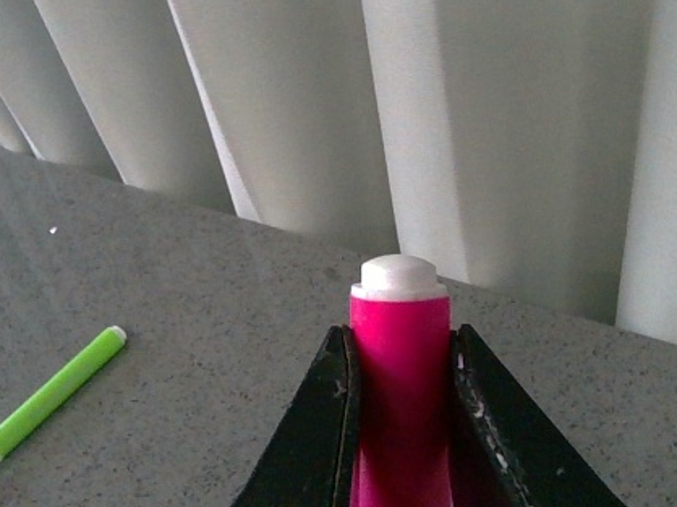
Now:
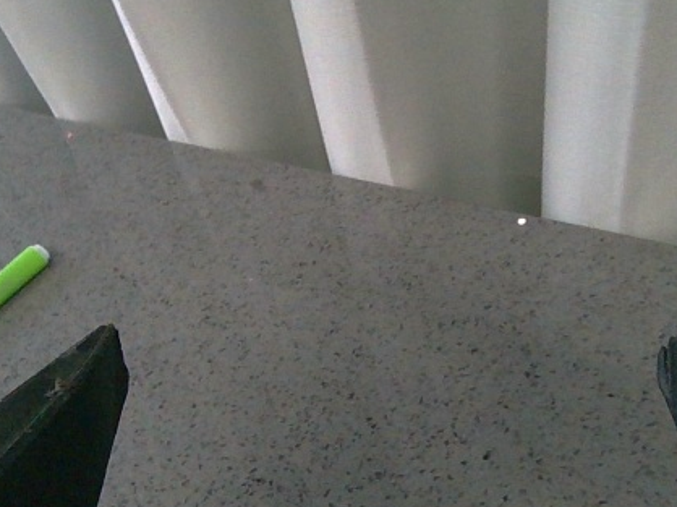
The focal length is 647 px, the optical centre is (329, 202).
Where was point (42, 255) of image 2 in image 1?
[120, 336]
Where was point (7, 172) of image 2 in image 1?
[79, 241]
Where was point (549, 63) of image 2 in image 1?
[642, 187]
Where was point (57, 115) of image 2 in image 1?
[126, 182]
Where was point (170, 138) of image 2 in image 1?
[240, 215]
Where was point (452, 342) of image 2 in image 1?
hidden
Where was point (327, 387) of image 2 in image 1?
hidden
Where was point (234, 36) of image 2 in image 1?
[313, 128]
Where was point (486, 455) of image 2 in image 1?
out of view
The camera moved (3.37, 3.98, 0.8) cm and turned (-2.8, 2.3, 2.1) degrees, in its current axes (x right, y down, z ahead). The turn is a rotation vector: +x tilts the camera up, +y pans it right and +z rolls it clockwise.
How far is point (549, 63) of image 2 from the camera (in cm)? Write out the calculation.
In image 1: (642, 187)
Lens distortion: small
With the camera's turn undone = (642, 187) rotated by (2.8, -2.3, -2.1) degrees = (610, 145)
Shift in y = 145 - 63 = 82 px
Pixels from centre = 145 - 202 = -57 px
Depth = (focal length * move down - pixels from centre * move ahead) / shift = (647 * 3.98 - (-57) * 0.8) / 82 = (2575.06 - (-45.6)) / 82 = 2620.66 / 82 = 32.0 cm
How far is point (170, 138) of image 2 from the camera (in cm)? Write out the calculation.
In image 1: (240, 215)
Lens distortion: small
With the camera's turn undone = (240, 215) rotated by (2.8, -2.3, -2.1) degrees = (213, 187)
Shift in y = 187 - 138 = 49 px
Pixels from centre = 187 - 202 = -15 px
Depth = (focal length * move down - pixels from centre * move ahead) / shift = (647 * 3.98 - (-15) * 0.8) / 49 = (2575.06 - (-12)) / 49 = 2587.06 / 49 = 52.8 cm
